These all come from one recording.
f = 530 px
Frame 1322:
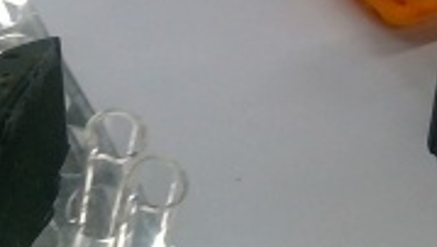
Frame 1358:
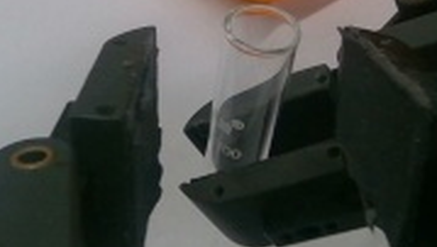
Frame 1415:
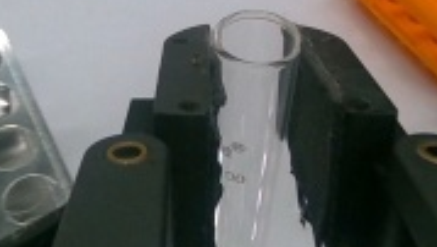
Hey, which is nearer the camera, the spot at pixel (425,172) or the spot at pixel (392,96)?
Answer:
the spot at pixel (425,172)
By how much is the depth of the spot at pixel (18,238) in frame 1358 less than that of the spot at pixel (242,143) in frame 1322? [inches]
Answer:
9 inches
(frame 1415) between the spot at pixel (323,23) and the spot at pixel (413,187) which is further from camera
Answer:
the spot at pixel (323,23)
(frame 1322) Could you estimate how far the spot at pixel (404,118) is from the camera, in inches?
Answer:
13 inches
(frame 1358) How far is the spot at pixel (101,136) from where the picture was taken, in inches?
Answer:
3 inches
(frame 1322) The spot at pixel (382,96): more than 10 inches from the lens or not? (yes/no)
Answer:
yes
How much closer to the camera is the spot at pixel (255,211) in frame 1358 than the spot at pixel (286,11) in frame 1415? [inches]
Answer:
10 inches
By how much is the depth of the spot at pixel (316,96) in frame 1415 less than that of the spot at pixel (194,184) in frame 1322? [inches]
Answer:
7 inches
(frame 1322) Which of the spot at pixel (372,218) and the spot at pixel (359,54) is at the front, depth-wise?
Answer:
the spot at pixel (372,218)
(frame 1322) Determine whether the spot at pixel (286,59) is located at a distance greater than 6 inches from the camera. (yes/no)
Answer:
yes
